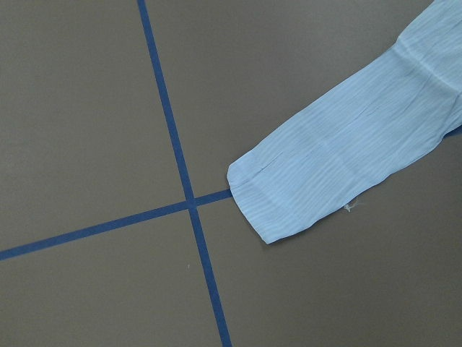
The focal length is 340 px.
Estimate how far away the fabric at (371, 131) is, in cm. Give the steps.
Actual size ≈ 13.0 cm
Opposite edges: (335, 87), (401, 168)
Size in the image = √((401 − 335)² + (168 − 87)²) = 104 px
Depth = focal length × actual size / size in the image = 340 × 13.0 / 104 = 42.5 cm
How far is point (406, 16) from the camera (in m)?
0.453
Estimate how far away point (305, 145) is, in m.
0.412
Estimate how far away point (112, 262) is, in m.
0.380
